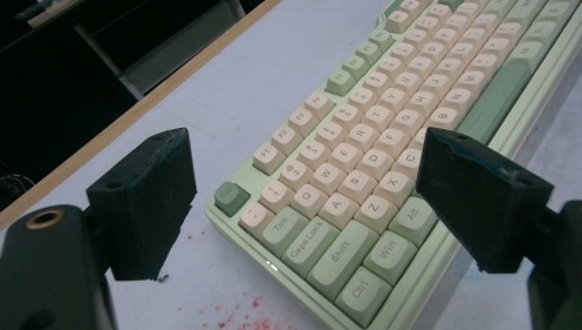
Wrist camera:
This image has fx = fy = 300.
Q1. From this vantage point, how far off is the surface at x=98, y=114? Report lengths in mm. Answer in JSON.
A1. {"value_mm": 1540}

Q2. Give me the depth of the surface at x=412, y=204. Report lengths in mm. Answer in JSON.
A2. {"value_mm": 156}

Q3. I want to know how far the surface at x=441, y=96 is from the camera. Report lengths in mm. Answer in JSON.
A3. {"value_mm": 198}

